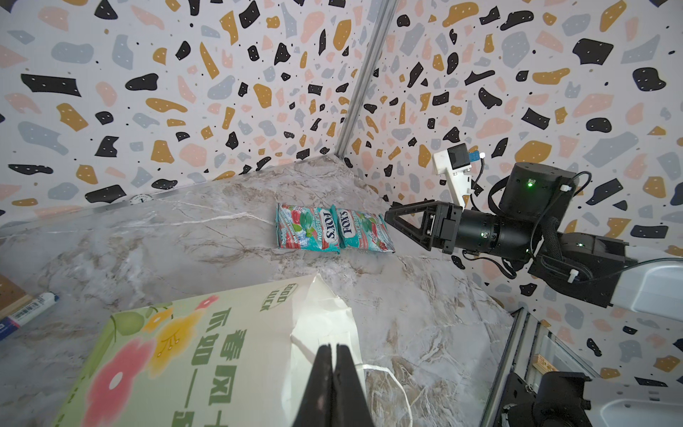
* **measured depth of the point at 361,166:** 881 mm.
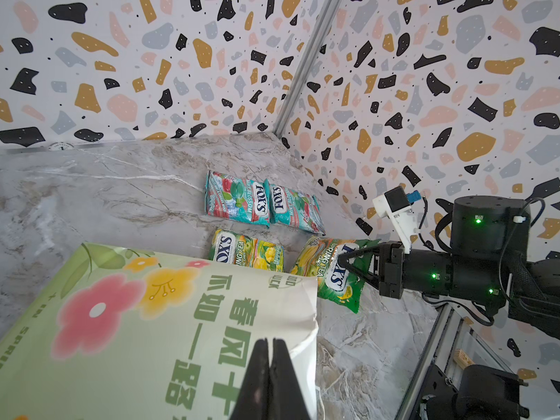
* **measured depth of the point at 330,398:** 365 mm.
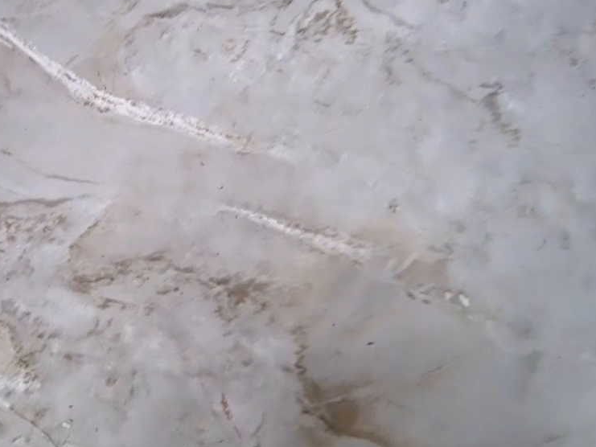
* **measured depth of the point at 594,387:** 199 mm.
